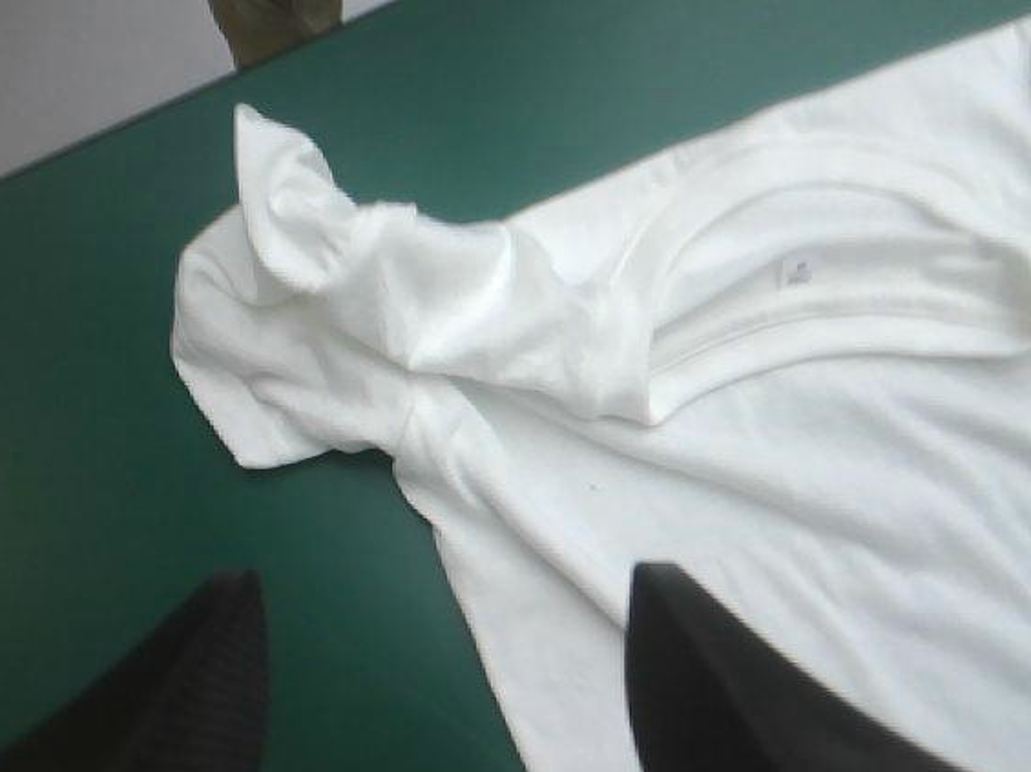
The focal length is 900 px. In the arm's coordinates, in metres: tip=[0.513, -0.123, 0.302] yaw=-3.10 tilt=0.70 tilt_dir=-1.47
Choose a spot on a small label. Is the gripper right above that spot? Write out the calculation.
Small label: pixel (792, 276)
Where the gripper would land: (483, 678)
Offset right in the picture ~ 0.132 m
Offset up in the picture ~ 0.152 m
Picture right, in the arm's axes = (cos(yaw), sin(yaw)) = (cos(-3.10), sin(-3.10)) = (-0.999, -0.042)
Picture up, in the arm's axes = (-sin(yaw), cos(yaw)) = (0.042, -0.999)
Move = offset right * picture right + offset up * picture up = 0.132 * (-0.999, -0.042) + 0.152 * (0.042, -0.999) = (-0.125, -0.157) m
Goal = tip + move = (0.513, -0.123) + (-0.125, -0.157) = (0.388, -0.280) m
Distance to move = sqrt((-0.125)**2 + (-0.157)**2) = 0.201 m
Lined up (within 0.02 m)? 0.201 >= 0.02, so no
